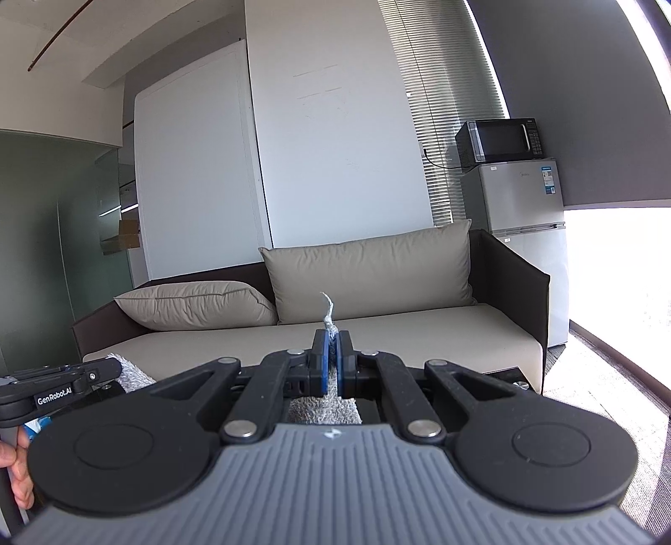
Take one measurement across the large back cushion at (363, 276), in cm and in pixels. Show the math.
Physical span ≈ 91.5 cm
Endpoints: (273, 289), (469, 262)
Span in pixels = √((469 - 273)² + (289 - 262)²) = 198 px
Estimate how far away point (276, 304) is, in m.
1.537
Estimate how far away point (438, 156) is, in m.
1.693
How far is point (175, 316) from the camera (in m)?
1.505
